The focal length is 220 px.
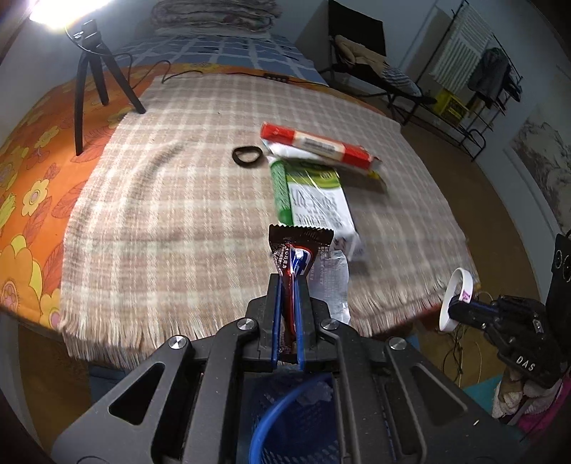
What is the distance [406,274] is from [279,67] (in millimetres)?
732

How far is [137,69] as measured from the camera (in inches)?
14.70

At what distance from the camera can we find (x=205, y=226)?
203mm

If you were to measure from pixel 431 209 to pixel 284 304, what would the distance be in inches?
15.33

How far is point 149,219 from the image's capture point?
0.612ft

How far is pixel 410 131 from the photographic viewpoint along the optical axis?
145.6 centimetres

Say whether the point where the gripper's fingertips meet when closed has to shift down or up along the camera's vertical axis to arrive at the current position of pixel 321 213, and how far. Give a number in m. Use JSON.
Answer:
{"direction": "up", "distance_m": 0.046}

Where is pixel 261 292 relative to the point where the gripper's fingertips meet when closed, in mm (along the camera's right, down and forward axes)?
(-22, 24, 57)

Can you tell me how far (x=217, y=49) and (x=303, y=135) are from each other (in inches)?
30.37

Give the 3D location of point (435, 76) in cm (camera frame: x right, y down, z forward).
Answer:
(124.7, -125.3, 119.3)

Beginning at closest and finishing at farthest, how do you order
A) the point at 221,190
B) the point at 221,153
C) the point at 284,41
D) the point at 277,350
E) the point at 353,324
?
the point at 277,350, the point at 353,324, the point at 221,190, the point at 221,153, the point at 284,41

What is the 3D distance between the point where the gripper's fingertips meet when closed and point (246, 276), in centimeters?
7.1

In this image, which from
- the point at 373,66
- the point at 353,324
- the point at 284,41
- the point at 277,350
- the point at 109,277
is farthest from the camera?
the point at 284,41

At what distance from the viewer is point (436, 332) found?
0.554m

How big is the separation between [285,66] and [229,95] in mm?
447

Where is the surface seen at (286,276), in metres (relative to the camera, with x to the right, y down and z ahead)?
(0.000, 0.027, 0.114)

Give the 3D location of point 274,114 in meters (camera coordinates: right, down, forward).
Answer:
(-0.020, -0.196, 0.352)

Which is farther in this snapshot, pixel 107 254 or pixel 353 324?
pixel 353 324

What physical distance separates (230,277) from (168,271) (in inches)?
2.24

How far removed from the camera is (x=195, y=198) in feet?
0.706

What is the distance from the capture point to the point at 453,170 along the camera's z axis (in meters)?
1.372

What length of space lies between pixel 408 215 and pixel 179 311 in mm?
340

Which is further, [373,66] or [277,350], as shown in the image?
[373,66]

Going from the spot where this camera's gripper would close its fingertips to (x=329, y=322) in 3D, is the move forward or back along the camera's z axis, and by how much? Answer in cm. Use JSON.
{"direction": "back", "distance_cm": 5.6}

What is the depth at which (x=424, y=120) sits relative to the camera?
1.857 m

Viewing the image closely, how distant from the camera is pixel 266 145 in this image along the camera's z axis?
0.767 ft

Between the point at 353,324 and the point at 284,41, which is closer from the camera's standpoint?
the point at 353,324
